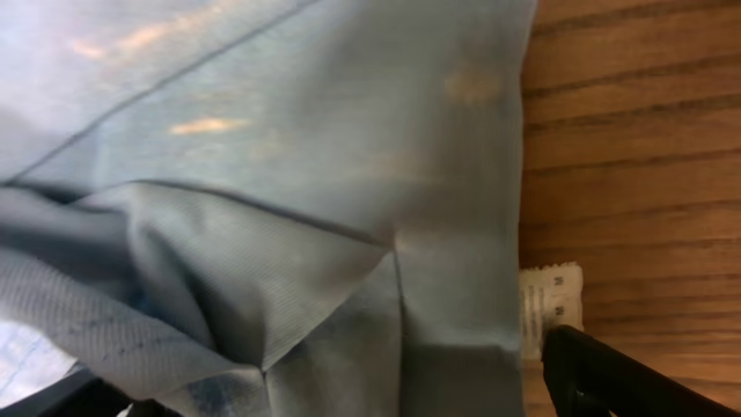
Give me the in-plane correction for aiming the gripper at the white label.

Adjust 4.7 centimeters to the right and 0.9 centimeters up.

